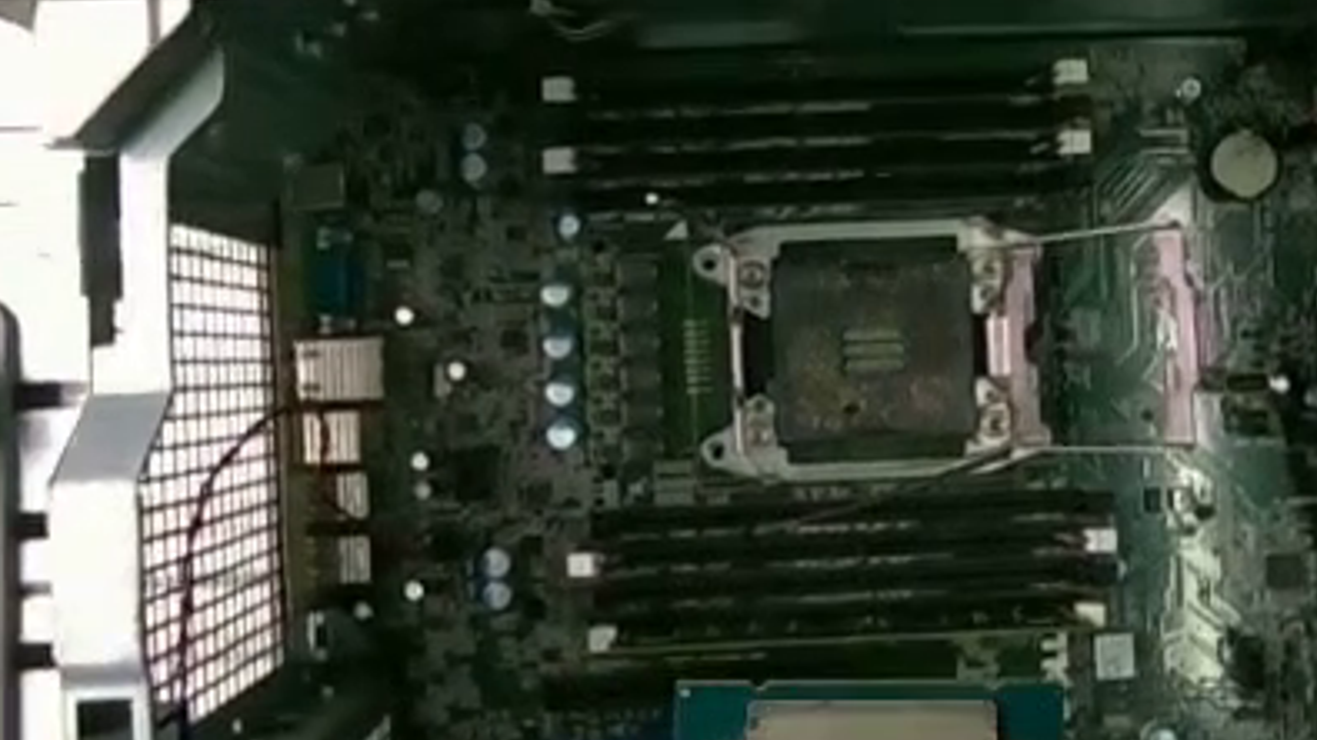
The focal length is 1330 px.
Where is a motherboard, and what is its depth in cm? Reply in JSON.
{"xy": [881, 361], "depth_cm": 39.3}
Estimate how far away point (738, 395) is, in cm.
39.0
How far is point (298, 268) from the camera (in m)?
0.374
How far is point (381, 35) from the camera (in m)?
0.354
